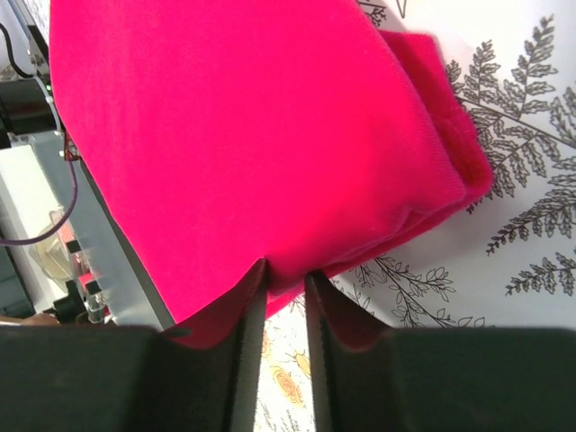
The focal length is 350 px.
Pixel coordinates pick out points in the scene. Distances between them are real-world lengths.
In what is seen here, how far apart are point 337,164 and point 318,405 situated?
0.07 metres

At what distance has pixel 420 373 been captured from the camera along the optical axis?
3.1 centimetres

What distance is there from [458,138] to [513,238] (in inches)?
1.22

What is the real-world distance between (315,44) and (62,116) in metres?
0.23

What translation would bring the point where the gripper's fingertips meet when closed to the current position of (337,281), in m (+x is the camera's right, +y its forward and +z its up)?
(0.023, 0.006, -0.008)

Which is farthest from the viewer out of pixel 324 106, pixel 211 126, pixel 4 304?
pixel 4 304

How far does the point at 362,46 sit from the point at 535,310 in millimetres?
85

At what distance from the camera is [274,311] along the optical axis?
0.581 ft

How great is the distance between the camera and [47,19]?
0.36 metres

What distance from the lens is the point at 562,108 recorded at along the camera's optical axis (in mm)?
77

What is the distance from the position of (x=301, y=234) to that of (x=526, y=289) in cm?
6.9

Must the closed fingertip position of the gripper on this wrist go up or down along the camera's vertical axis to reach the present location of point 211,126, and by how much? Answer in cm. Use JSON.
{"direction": "up", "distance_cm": 5.9}

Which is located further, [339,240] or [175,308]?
[175,308]

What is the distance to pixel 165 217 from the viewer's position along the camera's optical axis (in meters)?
0.20

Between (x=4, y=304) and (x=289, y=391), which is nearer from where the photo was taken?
(x=289, y=391)

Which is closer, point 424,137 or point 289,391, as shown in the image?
point 424,137

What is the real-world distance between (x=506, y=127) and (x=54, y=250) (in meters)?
2.40

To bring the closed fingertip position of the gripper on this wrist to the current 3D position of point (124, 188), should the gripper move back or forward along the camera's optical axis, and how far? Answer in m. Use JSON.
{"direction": "forward", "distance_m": 0.078}

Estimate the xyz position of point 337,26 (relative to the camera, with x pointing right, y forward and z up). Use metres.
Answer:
(0.013, 0.096, 0.053)

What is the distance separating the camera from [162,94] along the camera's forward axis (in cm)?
16.9

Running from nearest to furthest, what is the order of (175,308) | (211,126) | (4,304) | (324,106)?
(324,106)
(211,126)
(175,308)
(4,304)

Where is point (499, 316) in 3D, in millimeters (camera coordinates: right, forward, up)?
(63, 104, -29)

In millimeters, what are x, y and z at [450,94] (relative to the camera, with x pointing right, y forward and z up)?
(42, 92, 33)

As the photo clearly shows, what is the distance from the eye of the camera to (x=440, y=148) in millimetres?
87

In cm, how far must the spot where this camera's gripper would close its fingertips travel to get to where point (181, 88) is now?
9.0

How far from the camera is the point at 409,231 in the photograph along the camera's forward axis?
110 mm

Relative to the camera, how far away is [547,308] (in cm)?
9.3
